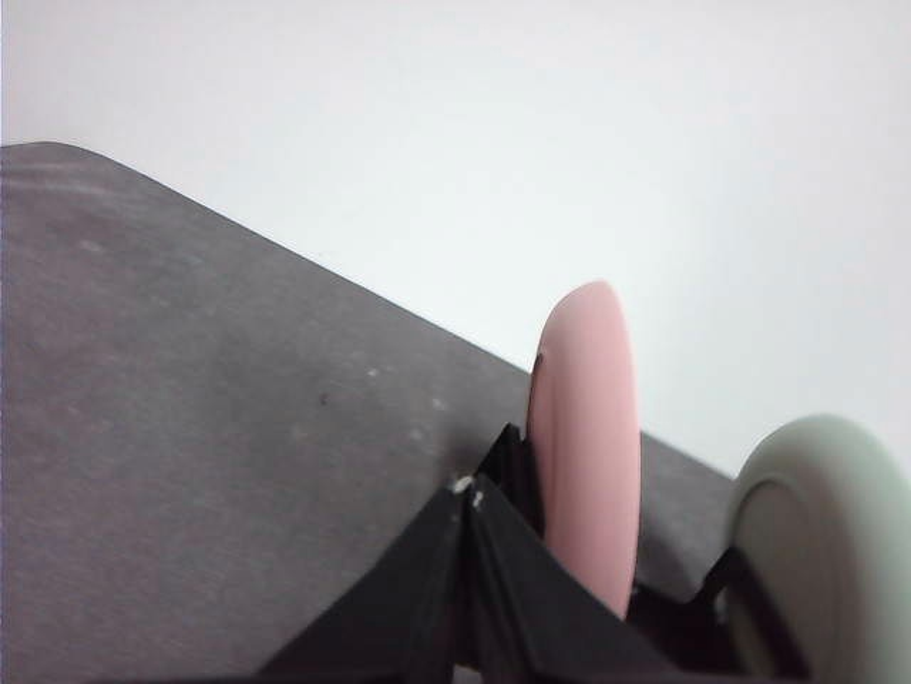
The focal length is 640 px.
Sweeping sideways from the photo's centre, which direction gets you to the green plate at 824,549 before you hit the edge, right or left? right
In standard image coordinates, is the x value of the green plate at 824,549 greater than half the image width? yes
